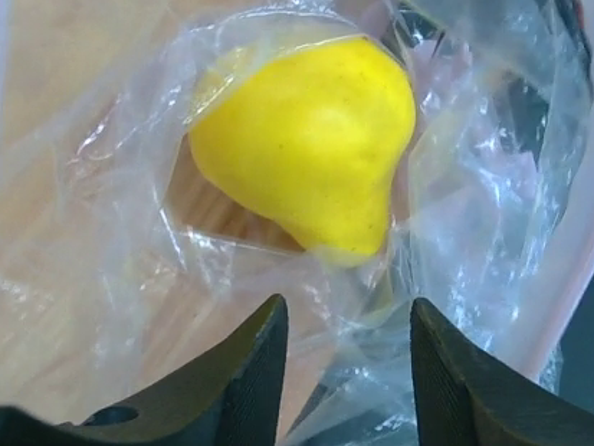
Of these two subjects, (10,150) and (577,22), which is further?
(10,150)

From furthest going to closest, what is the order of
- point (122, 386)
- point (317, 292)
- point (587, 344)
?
point (587, 344)
point (317, 292)
point (122, 386)

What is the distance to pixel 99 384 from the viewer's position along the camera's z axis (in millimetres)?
207

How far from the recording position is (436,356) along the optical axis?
4.17 inches

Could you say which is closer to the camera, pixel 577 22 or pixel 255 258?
pixel 577 22

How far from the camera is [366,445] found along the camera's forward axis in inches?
8.91

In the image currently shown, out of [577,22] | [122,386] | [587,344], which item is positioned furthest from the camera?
[587,344]

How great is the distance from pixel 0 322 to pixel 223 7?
148 mm

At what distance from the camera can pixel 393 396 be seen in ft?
0.762

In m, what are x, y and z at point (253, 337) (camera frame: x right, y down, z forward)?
(-0.009, 0.023, 0.115)

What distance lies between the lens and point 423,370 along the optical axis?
121 mm

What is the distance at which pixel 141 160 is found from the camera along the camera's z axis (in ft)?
0.729

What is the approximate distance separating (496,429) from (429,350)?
48 mm

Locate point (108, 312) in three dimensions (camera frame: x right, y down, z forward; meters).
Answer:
(-0.068, 0.033, 0.211)

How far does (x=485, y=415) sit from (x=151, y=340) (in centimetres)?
16.1

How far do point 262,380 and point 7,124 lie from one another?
0.508 feet

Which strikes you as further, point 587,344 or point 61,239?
point 587,344

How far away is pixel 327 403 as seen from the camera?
0.741 feet

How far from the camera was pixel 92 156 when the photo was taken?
0.715 ft

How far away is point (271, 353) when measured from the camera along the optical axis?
0.123 meters

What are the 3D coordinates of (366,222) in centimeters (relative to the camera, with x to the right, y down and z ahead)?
(2.6, 0.0, 21.1)

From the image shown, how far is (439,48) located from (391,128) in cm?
6.6
